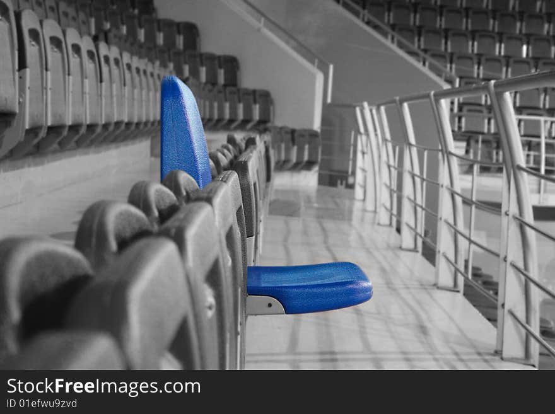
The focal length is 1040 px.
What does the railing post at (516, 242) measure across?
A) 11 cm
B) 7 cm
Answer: A
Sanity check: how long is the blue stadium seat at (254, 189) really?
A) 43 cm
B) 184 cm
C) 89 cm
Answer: C
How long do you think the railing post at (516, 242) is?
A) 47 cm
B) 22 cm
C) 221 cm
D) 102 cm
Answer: D
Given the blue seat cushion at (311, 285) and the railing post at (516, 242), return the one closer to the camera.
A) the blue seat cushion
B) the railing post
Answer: A
